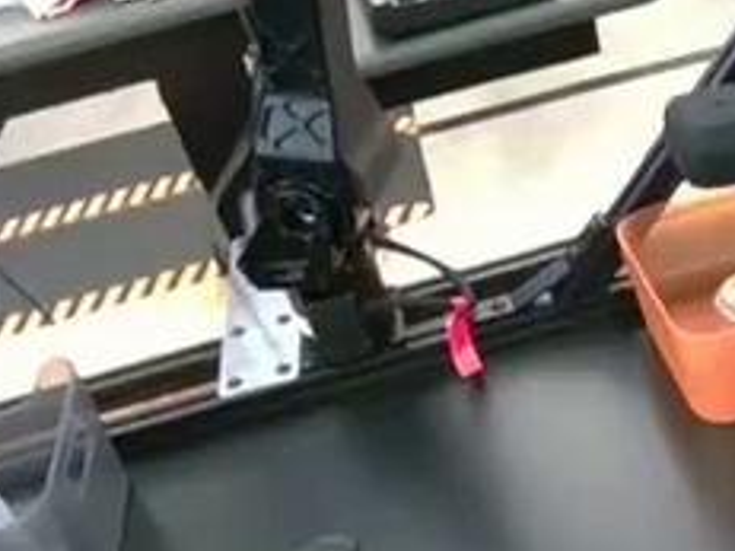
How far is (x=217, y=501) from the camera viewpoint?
58.3 cm

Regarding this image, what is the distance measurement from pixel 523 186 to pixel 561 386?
192.5 centimetres

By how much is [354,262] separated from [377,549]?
0.560 feet

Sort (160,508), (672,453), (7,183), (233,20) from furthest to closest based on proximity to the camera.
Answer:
(7,183), (233,20), (160,508), (672,453)

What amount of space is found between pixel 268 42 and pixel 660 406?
269 millimetres

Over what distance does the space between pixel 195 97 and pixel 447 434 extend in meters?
0.473

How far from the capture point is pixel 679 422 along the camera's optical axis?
51.9 cm

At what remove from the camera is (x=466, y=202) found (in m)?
2.460

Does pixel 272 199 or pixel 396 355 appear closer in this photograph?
pixel 272 199

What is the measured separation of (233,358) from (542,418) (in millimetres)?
205

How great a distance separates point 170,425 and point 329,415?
9.7 centimetres

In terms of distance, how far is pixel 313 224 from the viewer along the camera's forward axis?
1.863ft

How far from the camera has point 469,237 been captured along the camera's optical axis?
2335 millimetres

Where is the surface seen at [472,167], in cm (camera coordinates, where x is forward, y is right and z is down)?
(260.1, 26.8, -26.4)

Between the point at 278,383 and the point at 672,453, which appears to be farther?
the point at 278,383

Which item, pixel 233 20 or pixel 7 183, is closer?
pixel 233 20

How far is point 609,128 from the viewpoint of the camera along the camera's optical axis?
256.3 cm

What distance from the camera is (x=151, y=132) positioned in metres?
3.345

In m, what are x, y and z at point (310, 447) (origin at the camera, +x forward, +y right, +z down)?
(0.595, -0.031, 0.099)

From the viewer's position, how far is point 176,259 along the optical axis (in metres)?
2.640

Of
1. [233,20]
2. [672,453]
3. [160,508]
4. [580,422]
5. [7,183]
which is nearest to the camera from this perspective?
[672,453]

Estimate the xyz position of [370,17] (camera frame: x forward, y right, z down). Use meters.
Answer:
(0.933, 0.008, -0.219)

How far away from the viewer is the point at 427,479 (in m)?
0.545
